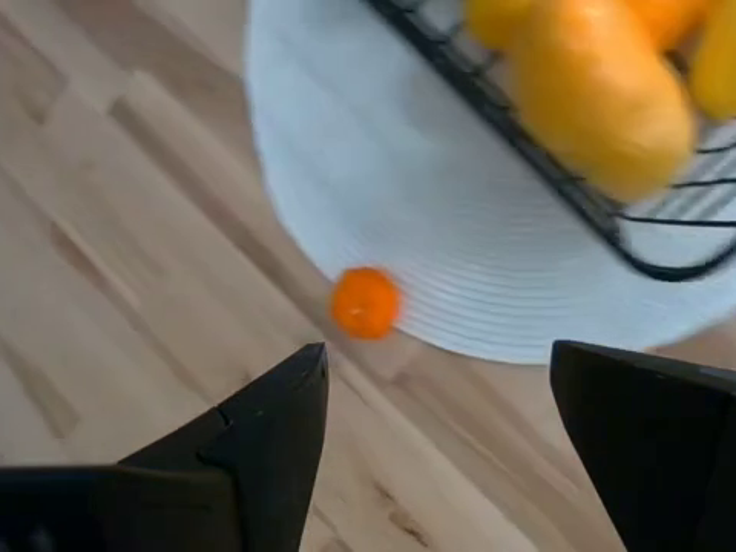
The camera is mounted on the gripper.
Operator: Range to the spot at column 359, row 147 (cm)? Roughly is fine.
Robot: 31 cm.
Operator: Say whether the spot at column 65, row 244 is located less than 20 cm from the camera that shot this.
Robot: No.
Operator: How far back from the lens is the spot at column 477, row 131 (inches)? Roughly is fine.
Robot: 12 in.
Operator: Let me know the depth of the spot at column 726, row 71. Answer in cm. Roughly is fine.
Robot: 22 cm.
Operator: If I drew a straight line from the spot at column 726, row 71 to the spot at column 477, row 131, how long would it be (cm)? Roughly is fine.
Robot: 12 cm.
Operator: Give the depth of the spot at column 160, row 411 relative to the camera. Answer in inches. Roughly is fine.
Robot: 14 in.
